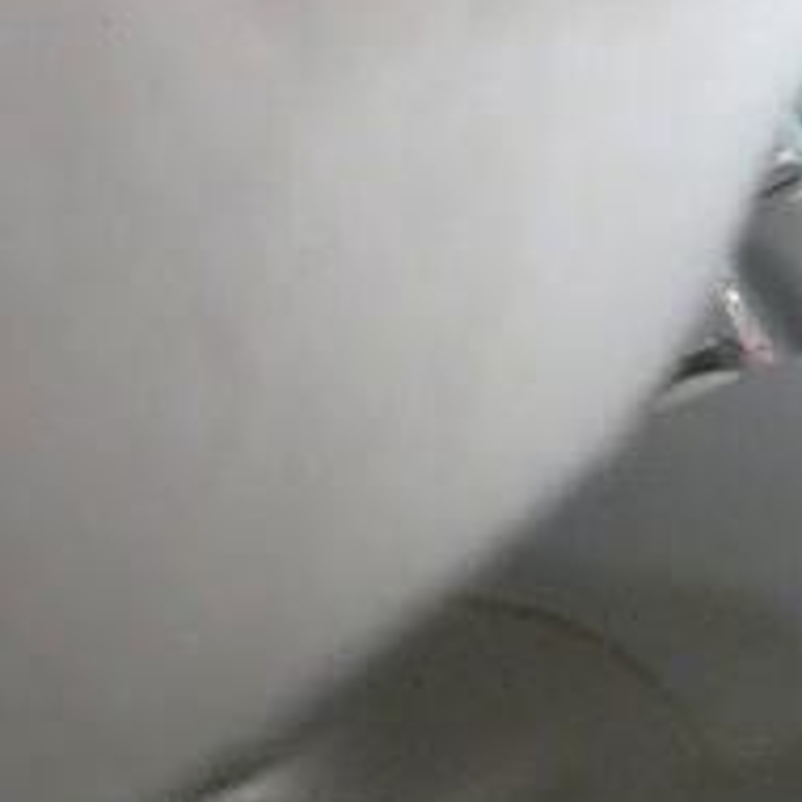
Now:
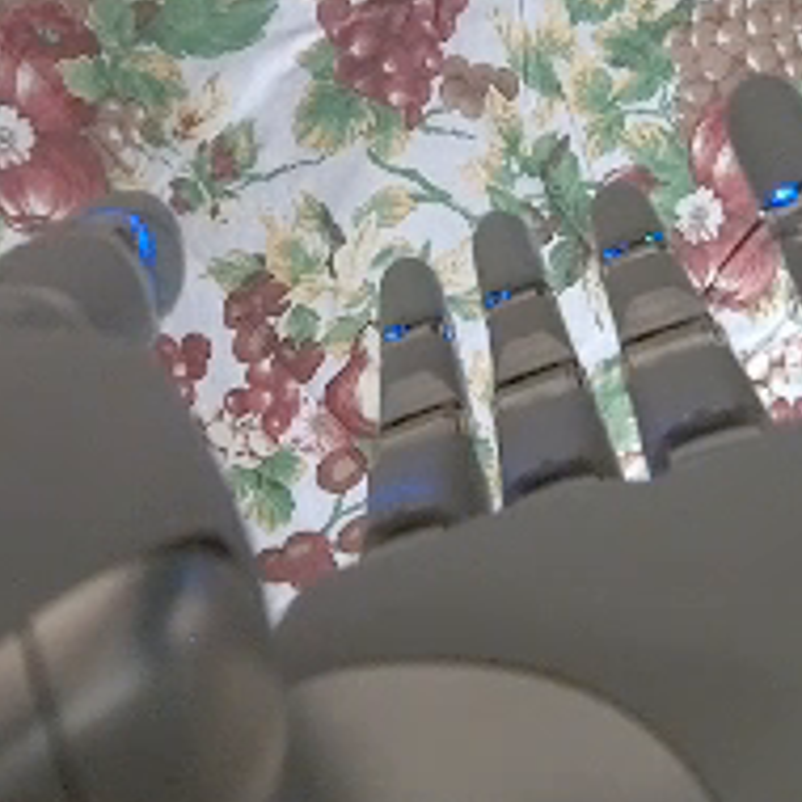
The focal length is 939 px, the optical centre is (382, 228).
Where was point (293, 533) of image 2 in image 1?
out of view
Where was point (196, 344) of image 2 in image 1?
hidden
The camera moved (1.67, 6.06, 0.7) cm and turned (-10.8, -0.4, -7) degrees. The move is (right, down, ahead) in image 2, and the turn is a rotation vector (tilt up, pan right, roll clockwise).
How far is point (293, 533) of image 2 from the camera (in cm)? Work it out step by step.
In image 1: out of view, so can't triangulate
Depth ~ 61.4 cm
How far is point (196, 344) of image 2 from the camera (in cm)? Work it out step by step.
In image 1: hidden, so can't triangulate
Depth ~ 58.2 cm
